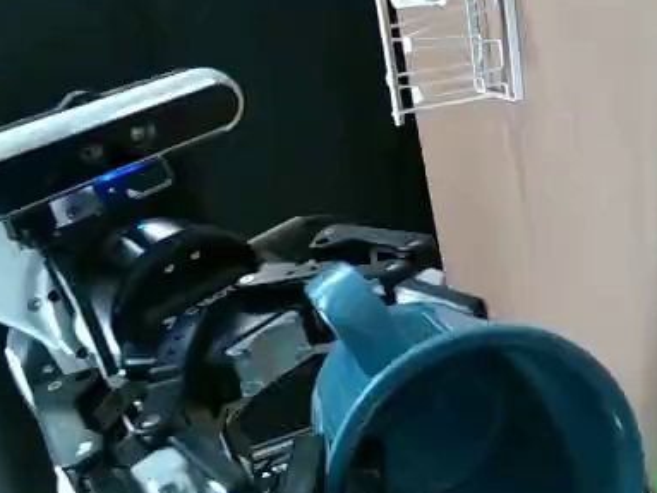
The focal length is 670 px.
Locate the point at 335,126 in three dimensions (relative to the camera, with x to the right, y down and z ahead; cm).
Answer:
(1.8, -28.1, 155.3)

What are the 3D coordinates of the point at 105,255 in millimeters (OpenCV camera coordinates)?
(-92, 3, 282)

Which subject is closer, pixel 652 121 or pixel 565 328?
pixel 652 121

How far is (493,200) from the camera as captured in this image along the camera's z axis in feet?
3.80

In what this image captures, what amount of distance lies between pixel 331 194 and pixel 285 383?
1.35 meters

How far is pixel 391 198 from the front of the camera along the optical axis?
5.335ft

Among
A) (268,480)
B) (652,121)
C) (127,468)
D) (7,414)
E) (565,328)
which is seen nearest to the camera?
(268,480)

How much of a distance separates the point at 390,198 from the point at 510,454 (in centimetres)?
147.1

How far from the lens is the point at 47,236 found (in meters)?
0.28

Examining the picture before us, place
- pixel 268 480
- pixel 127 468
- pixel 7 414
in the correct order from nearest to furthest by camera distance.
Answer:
pixel 268 480 → pixel 127 468 → pixel 7 414

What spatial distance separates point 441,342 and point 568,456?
0.05 meters

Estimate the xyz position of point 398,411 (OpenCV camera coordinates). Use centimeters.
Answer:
(1.9, 4.4, 17.8)

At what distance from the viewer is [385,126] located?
1584mm

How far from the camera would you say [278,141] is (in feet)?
5.01

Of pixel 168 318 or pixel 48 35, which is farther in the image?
pixel 48 35

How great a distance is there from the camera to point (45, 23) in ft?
4.41

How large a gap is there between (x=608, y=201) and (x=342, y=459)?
0.77 metres

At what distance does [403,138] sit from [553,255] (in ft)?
2.26

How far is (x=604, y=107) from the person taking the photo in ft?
2.51

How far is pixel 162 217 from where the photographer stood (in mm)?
303

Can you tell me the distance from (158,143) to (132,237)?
43mm

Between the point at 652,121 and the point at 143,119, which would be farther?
the point at 652,121

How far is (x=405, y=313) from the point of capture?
158mm
